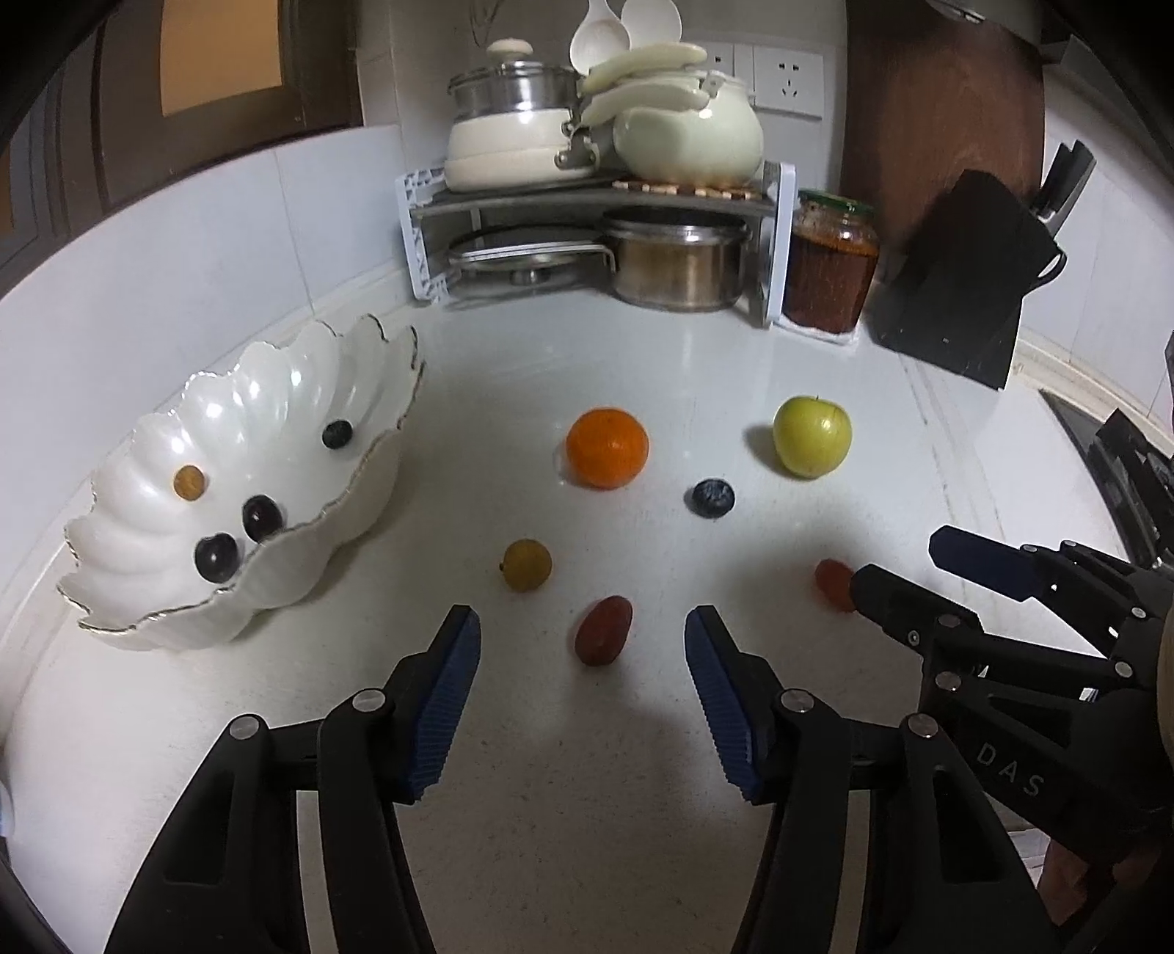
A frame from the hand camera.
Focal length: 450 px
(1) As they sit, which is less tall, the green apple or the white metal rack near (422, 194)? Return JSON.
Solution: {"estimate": "green apple"}
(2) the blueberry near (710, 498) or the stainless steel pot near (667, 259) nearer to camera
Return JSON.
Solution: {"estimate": "blueberry"}
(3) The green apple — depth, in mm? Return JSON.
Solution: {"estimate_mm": 218}
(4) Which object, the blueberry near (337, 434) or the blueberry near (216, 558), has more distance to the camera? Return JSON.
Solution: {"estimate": "blueberry near (337, 434)"}
